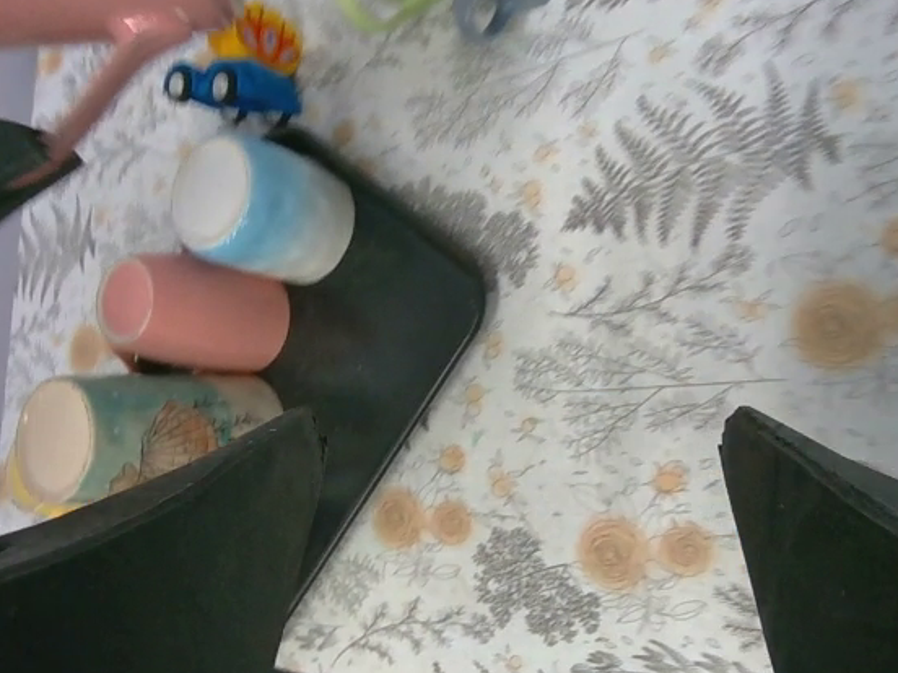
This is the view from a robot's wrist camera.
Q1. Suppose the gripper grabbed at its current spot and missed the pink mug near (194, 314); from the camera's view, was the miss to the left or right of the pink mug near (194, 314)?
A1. right

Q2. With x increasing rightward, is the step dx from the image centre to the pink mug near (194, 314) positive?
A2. no

